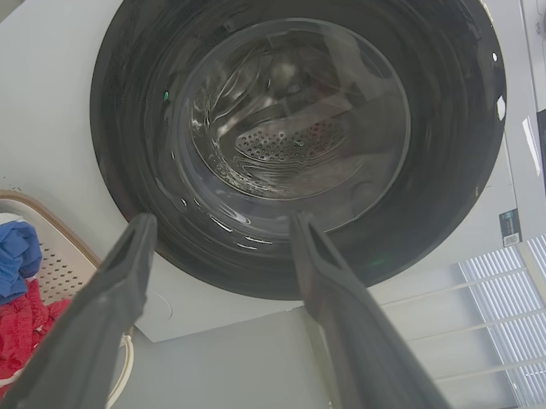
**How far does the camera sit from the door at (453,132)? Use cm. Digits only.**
40.8

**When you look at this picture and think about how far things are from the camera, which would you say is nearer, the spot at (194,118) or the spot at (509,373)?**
spot at (194,118)

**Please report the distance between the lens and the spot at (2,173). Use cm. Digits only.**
49.3

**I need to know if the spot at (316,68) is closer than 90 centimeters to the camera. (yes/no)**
yes

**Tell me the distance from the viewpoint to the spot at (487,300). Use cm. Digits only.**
161.1

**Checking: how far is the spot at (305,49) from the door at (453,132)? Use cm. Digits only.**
19.9

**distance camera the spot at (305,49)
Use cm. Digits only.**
41.2

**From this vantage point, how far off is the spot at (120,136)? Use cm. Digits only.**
41.7

